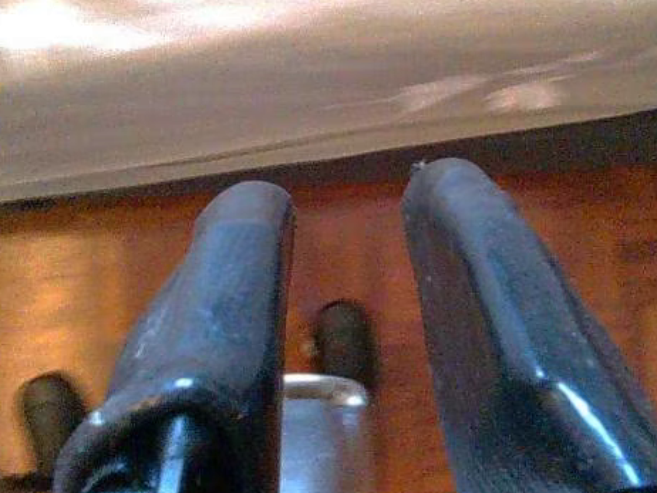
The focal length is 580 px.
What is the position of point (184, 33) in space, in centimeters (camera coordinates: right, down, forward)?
(-6.9, -10.2, 27.3)

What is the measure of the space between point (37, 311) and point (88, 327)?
6.7 centimetres

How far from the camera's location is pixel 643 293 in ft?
2.188

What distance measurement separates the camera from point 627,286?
2.190 ft

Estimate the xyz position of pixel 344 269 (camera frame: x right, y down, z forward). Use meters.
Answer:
(0.019, 0.026, 0.656)

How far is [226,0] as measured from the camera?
0.262 meters

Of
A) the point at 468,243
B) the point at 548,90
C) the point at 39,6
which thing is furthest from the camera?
the point at 548,90

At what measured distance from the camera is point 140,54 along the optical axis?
278 millimetres

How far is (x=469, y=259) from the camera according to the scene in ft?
0.224

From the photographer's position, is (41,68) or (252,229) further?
(41,68)

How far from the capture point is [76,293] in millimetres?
693

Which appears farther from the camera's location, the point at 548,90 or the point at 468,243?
the point at 548,90

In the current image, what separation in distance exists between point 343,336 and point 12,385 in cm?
41.4

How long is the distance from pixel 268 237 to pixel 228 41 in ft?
0.775

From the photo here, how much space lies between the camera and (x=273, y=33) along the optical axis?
27.7 cm

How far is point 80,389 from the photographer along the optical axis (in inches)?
27.62

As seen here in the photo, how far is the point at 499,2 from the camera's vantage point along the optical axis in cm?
26.9

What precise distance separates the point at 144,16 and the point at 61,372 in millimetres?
560

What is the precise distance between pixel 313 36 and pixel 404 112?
0.387 ft

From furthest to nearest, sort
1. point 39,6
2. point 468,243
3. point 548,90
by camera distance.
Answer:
point 548,90
point 39,6
point 468,243

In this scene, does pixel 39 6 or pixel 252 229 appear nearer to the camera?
pixel 252 229

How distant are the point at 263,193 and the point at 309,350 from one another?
0.591 meters

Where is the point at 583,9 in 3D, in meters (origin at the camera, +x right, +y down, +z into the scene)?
(0.126, -0.117, 0.277)
